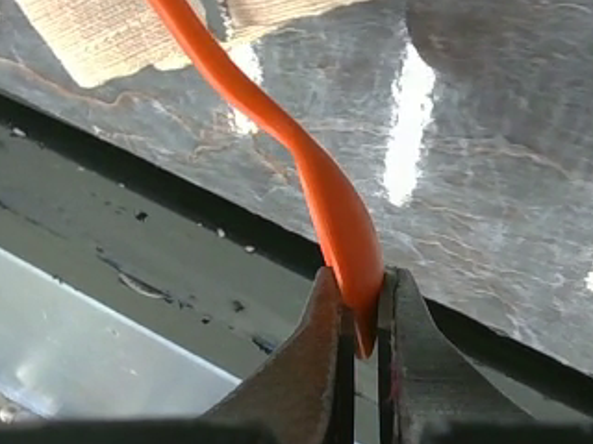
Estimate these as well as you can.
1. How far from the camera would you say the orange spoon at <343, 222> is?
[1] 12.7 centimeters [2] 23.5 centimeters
1
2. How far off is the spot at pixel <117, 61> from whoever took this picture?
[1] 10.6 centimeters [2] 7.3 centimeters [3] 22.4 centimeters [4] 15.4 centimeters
4
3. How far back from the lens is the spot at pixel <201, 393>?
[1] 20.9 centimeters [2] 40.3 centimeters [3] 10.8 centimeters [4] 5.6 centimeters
2
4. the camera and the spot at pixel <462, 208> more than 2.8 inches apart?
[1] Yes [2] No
1
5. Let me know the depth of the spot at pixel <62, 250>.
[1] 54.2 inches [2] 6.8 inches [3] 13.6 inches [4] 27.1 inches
3
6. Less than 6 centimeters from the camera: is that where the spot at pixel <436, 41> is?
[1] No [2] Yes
1
